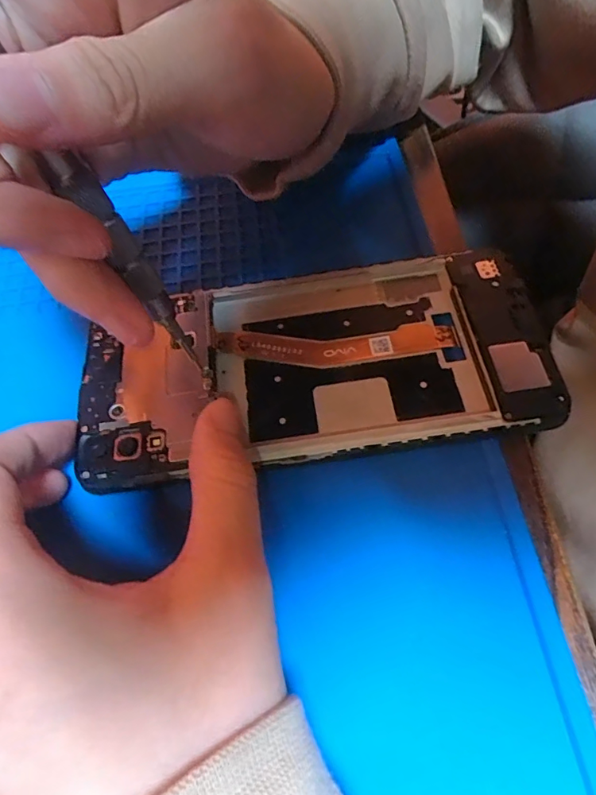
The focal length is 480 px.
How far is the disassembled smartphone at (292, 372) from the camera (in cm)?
15.8
